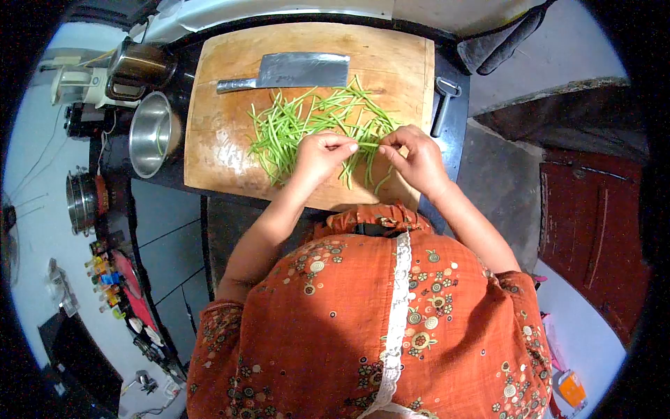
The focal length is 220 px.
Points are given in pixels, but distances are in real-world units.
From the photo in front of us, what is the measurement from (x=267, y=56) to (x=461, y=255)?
56.2cm

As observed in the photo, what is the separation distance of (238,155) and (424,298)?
505mm

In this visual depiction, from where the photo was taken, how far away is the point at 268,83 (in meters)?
0.427

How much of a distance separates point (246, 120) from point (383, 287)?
484 mm

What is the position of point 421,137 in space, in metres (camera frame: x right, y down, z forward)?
(0.130, -0.109, 0.269)

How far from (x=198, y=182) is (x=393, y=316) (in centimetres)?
60.0

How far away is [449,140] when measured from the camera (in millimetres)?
432

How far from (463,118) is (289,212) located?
0.466 m

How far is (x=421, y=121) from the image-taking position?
40.8cm

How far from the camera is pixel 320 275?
0.213m

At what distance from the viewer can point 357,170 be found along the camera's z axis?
45.6 centimetres

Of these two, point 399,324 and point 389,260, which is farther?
point 389,260

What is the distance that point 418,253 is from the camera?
0.701 ft

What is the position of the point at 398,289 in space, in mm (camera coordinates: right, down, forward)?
(66, 72, 190)

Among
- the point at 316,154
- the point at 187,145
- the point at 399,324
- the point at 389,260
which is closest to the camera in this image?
the point at 399,324

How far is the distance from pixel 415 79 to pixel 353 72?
142 mm

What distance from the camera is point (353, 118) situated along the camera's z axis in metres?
0.428

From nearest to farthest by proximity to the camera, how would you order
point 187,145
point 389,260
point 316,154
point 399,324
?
1. point 399,324
2. point 389,260
3. point 316,154
4. point 187,145

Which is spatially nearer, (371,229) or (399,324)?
(399,324)

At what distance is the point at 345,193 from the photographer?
48.1 centimetres

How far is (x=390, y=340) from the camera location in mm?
155

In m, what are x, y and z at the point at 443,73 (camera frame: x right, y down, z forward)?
(0.284, -0.351, 0.391)
